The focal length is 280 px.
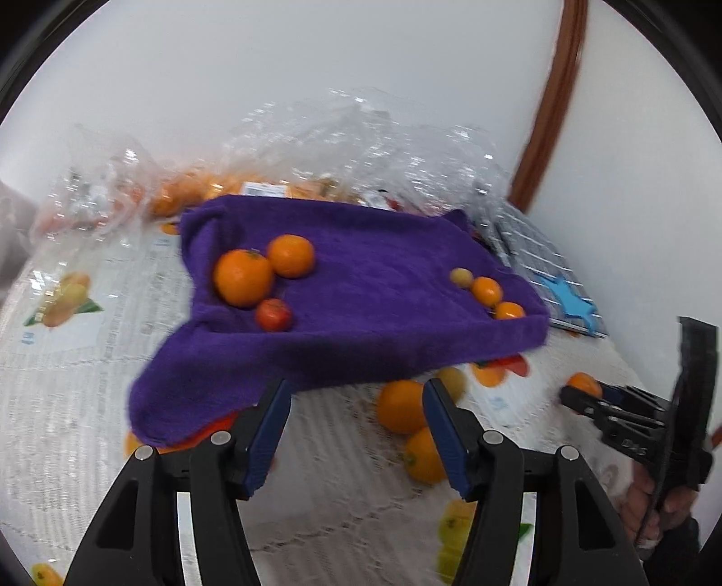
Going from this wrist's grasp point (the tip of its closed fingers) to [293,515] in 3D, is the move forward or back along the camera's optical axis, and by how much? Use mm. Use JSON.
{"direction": "back", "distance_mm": 26}

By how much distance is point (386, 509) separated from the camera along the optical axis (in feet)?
0.39

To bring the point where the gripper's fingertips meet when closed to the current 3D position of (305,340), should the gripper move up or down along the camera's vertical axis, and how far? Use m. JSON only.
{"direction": "up", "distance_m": 0.020}

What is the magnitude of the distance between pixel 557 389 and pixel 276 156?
1.486ft

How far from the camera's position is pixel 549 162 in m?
0.53

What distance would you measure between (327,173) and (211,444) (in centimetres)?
38.9

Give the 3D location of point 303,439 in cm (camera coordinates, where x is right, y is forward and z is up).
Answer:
(-2.9, 13.8, -7.0)

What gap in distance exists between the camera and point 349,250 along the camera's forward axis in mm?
301

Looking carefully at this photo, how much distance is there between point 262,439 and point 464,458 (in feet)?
0.20

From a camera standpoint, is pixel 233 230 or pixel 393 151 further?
pixel 393 151

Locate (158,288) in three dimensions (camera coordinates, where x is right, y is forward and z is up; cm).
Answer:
(-16.2, 18.3, 1.9)

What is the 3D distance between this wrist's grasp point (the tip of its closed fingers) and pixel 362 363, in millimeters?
36

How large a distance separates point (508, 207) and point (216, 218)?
52.6 cm

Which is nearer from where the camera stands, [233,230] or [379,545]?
[379,545]

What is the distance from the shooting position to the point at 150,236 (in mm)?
226

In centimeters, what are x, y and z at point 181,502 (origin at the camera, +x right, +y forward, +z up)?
(-8.4, 8.8, -9.1)

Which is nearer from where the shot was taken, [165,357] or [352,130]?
[165,357]

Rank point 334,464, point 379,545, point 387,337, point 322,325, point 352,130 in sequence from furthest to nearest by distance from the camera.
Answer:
point 352,130, point 322,325, point 387,337, point 334,464, point 379,545

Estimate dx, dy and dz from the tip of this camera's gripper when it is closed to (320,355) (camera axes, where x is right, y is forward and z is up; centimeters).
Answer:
(-2.0, 2.2, 1.0)

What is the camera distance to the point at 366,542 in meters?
0.10

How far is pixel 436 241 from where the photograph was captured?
1.234ft

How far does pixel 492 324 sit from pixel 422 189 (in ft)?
0.94

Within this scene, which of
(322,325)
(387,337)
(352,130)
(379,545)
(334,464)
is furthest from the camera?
(352,130)

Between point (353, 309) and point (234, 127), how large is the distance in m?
0.32

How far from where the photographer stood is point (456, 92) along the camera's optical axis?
40.4 centimetres

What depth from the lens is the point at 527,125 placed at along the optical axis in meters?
0.50

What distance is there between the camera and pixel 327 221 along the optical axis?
0.32 m
